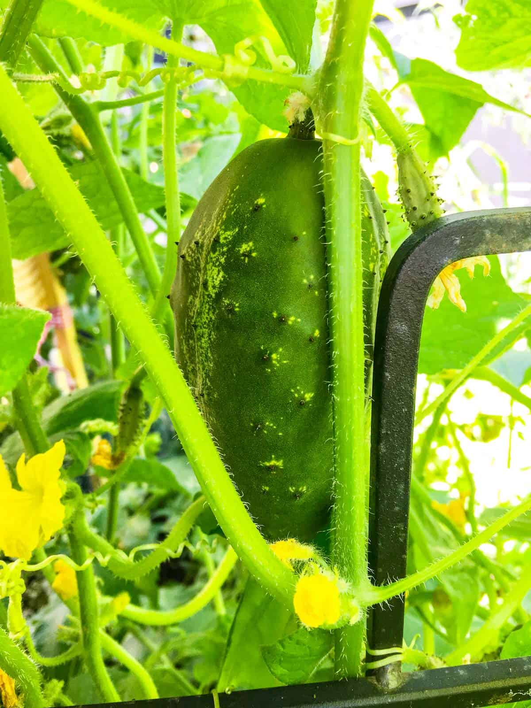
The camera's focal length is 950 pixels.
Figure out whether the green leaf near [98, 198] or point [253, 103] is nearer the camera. point [253, 103]
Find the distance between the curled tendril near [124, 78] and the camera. 9.9 in
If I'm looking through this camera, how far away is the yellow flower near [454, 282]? 9.9 in
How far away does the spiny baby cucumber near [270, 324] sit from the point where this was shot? 9.5 in
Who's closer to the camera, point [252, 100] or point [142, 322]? point [142, 322]
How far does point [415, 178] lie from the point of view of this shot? 9.5 in
